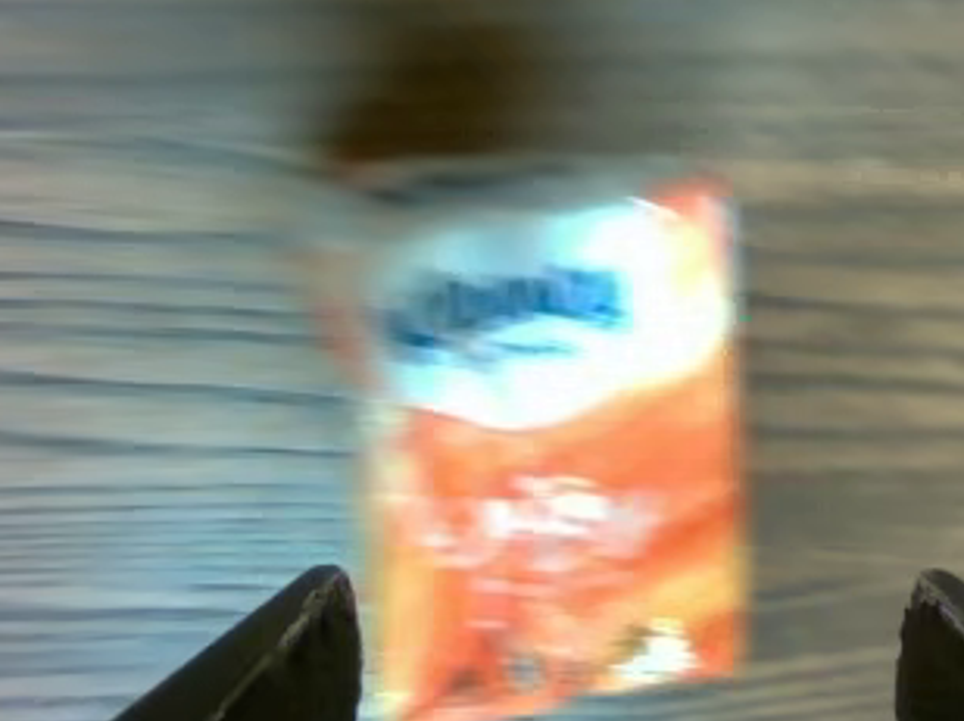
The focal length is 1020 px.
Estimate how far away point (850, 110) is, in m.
0.148
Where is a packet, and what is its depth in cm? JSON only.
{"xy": [525, 279], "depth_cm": 12.4}
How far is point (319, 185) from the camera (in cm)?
14.0
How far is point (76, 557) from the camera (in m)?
0.151
